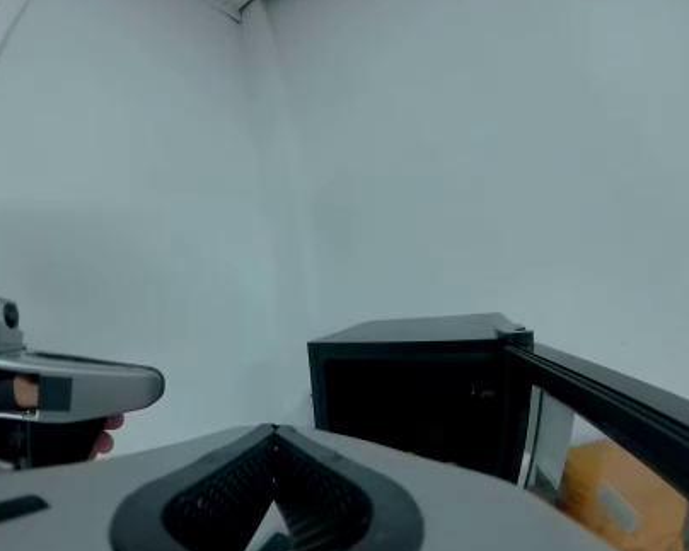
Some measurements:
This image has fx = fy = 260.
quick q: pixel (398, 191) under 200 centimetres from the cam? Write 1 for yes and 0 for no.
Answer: 1
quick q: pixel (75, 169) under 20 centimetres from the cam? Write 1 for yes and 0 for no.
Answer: 0
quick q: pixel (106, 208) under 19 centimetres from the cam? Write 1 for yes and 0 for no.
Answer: 0
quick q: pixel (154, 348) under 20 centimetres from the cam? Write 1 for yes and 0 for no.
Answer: 0
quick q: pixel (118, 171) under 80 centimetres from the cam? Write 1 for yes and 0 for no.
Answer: 1
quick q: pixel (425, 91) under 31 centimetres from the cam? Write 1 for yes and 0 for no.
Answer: 0
